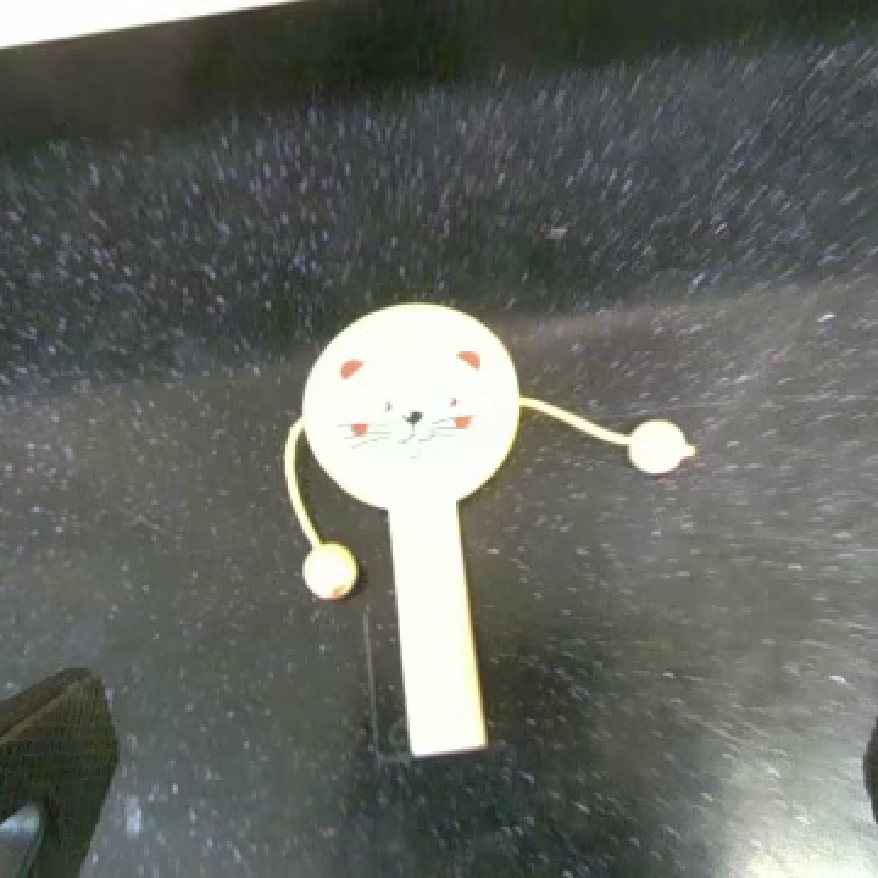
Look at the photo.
Nudge the small bead located at x=652, y=449 a little rightward in the picture: are the wooden rattle drum located at x=420, y=530 and the small bead located at x=652, y=449 then further apart or closer together?
Further apart

In the camera image, which way should you not move to go from the wooden rattle drum located at x=420, y=530 toward the small bead located at x=652, y=449, left or right?
Left

